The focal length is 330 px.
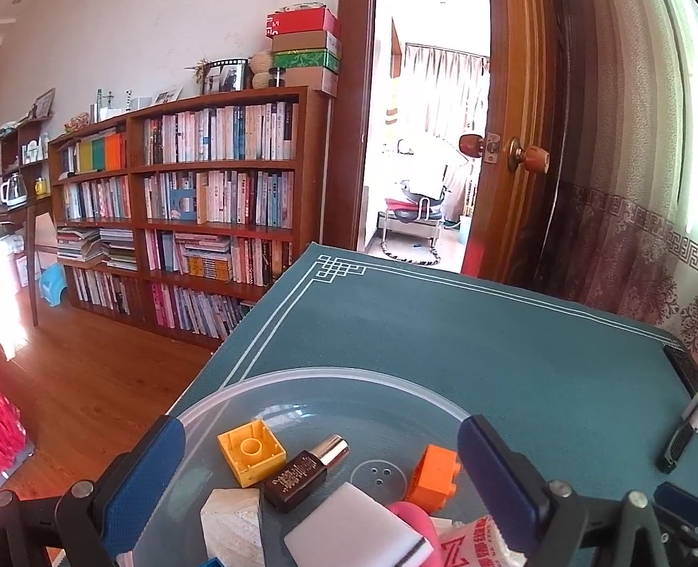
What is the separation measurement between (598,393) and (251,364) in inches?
14.34

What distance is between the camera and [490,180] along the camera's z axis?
524 mm

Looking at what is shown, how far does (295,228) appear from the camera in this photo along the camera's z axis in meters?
1.086

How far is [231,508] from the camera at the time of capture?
0.417 feet

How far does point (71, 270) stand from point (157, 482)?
2137 millimetres

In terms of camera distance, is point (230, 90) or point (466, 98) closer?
point (230, 90)

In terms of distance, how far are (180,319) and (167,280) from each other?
0.210m

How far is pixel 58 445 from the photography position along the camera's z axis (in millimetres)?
714

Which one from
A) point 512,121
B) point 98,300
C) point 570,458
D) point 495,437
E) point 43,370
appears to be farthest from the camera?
point 98,300

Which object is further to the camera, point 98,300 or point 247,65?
point 98,300

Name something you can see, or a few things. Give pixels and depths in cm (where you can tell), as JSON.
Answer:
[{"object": "yellow brick", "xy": [252, 451], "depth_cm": 17.2}, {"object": "clear plastic bowl", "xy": [327, 380]}]

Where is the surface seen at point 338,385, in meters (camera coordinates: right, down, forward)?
(-0.006, 0.069, 0.216)

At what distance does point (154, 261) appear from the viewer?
1.327 meters

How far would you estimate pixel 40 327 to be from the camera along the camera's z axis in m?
1.298

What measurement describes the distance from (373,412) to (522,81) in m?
0.655

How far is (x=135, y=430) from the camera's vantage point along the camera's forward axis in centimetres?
89.0

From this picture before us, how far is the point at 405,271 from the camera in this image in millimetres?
491

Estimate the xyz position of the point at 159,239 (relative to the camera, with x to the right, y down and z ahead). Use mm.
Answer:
(-834, -219, 1285)
